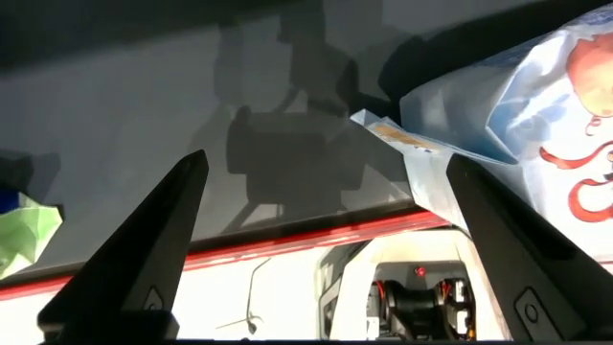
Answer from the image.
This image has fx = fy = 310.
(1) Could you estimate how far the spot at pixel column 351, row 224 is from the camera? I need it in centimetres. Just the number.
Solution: 20.6
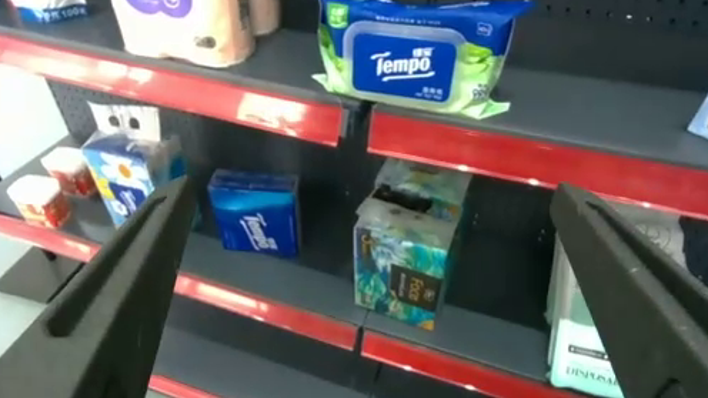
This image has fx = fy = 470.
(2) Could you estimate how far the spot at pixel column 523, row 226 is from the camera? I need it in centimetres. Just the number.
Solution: 88.5
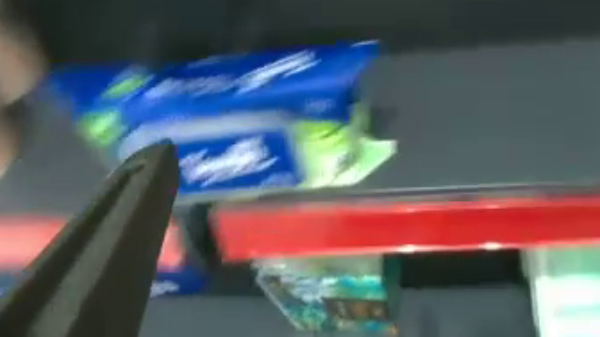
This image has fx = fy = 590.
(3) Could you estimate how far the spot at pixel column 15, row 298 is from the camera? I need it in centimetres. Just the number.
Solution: 8.7
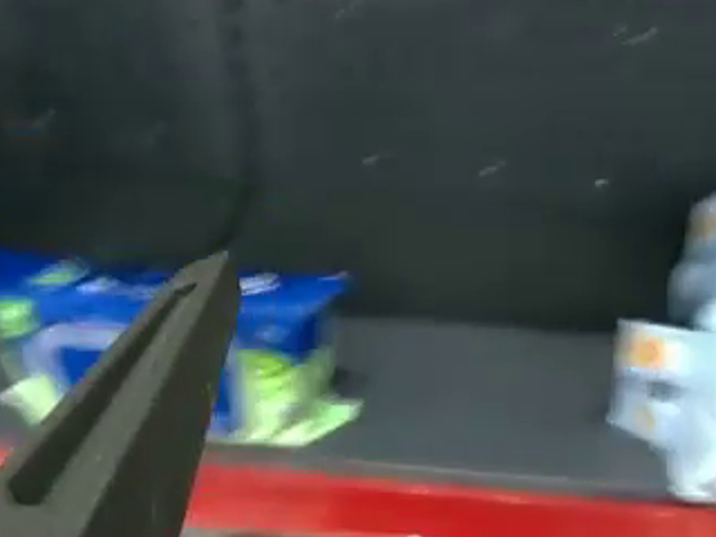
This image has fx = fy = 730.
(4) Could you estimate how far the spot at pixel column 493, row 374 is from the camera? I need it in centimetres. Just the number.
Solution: 47.5
